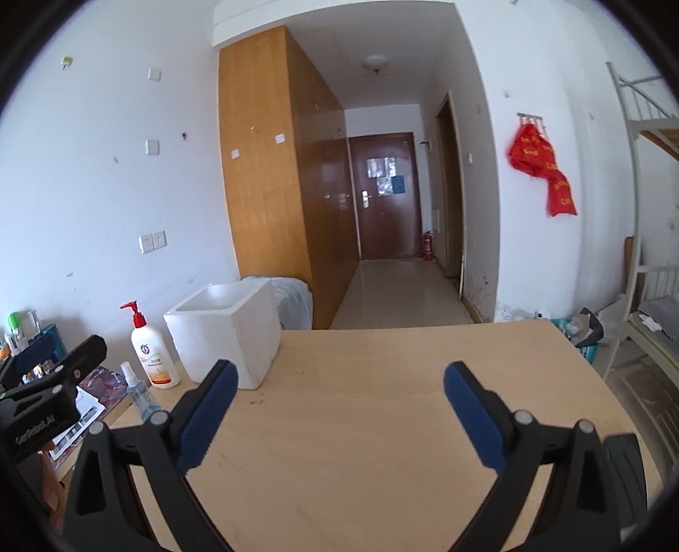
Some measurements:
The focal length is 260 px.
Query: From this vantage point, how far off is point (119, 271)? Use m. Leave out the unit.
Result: 0.87
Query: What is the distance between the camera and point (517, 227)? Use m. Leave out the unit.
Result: 1.32
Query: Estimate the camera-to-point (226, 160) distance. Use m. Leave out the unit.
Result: 1.60
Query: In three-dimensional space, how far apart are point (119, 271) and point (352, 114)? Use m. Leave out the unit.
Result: 3.92
